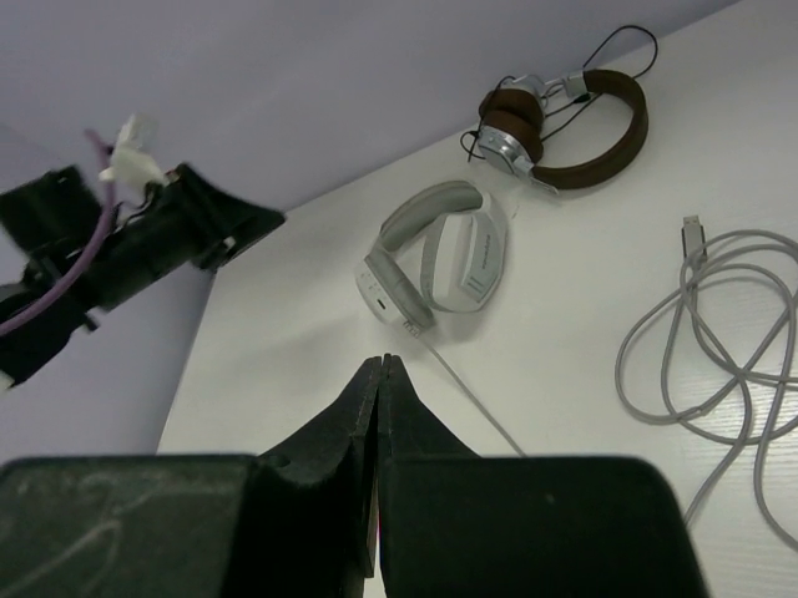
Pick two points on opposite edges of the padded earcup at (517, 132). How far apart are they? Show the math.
Physical size ~ 7.7 cm
Edge pixels: (490, 112), (542, 152)
Size in the image = sqrt((542 - 490)**2 + (152 - 112)**2) = 66 px
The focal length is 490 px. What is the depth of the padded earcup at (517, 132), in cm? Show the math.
Distance = focal length * physical size / size in the image = 490 * 7.7 / 66 = 57.2 cm
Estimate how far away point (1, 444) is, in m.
0.71
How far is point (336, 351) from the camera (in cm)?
66.0
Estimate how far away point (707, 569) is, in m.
0.33
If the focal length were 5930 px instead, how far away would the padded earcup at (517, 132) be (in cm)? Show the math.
Distance = focal length * physical size / size in the image = 5930 * 7.7 / 66 = 691.8 cm
